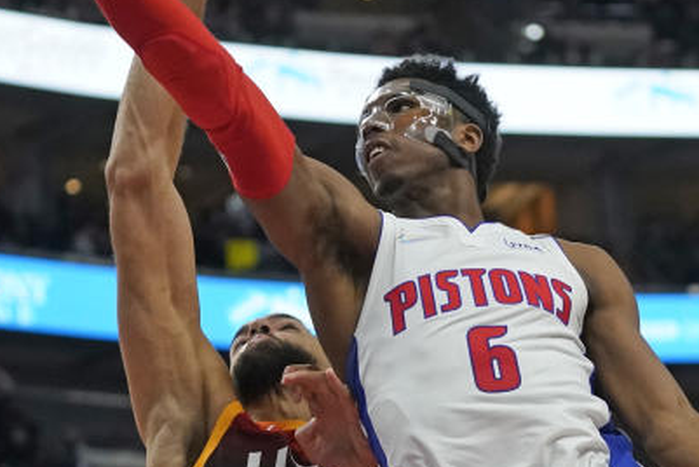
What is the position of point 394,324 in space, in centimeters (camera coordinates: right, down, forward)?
(9, 17, 400)

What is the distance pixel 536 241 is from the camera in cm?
429

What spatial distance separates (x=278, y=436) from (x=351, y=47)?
77.3ft

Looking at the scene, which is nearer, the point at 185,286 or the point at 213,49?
the point at 213,49

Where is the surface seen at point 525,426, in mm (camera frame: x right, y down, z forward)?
(326, 357, 3880)

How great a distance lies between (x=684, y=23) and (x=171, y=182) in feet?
84.1

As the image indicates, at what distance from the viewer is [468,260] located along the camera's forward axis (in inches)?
161

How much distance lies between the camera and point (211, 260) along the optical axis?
2615 cm

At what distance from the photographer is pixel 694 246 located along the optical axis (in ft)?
93.9

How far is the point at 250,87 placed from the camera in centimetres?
390

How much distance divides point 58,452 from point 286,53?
5.68 meters

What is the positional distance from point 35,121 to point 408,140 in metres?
23.3

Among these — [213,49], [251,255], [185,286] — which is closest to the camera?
[213,49]

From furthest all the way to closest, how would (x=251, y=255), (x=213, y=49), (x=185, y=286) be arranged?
(x=251, y=255)
(x=185, y=286)
(x=213, y=49)

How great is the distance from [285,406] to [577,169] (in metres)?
26.2

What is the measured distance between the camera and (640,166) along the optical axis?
30.6m

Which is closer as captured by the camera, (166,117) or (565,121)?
(166,117)

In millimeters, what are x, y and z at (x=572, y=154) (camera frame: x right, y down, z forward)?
(3143, -1118, 29545)

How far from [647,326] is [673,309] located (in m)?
0.41

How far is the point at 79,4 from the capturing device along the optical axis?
2572 cm

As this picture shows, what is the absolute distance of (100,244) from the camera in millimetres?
25607

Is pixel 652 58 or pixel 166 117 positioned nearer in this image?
pixel 166 117

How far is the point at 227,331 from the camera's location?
25.8 metres
